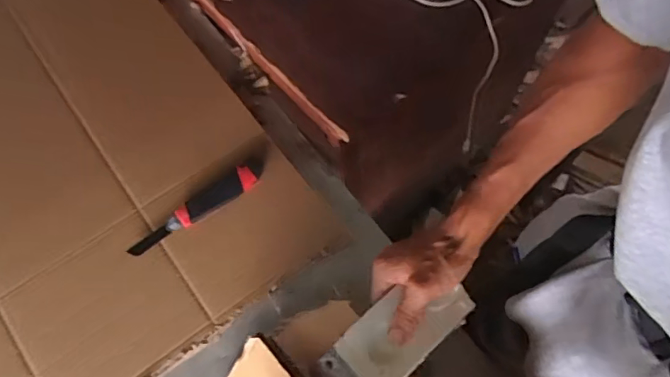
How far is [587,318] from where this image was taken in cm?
45.1

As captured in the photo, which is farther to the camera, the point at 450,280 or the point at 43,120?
the point at 43,120

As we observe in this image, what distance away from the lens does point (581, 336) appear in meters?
0.458

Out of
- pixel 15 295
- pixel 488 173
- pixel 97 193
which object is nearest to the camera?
pixel 488 173

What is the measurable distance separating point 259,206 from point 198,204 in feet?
0.293

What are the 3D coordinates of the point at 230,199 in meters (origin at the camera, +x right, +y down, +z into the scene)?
(-0.152, 0.016, 0.746)

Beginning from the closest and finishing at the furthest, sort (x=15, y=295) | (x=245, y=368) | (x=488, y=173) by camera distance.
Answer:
(x=488, y=173) < (x=245, y=368) < (x=15, y=295)

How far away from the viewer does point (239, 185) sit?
75.3cm

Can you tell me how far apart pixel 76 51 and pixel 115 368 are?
509 mm

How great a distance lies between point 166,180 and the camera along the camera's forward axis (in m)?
0.812

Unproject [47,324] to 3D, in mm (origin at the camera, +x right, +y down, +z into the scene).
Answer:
(-379, 179, 676)

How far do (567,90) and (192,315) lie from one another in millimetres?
530

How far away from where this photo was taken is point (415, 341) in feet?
1.566

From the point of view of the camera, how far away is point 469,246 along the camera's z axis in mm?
459

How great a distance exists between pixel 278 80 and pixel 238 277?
32.1 cm

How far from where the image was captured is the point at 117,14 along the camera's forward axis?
0.894 metres

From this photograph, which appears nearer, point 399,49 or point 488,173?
point 488,173

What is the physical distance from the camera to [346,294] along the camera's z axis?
2.327 ft

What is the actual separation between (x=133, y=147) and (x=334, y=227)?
1.137 ft

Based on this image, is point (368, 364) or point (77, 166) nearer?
point (368, 364)

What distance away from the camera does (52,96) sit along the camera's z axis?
0.825 meters

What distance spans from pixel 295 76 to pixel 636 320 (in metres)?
0.553

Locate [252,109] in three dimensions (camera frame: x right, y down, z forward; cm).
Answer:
(-13.3, -12.8, 83.0)
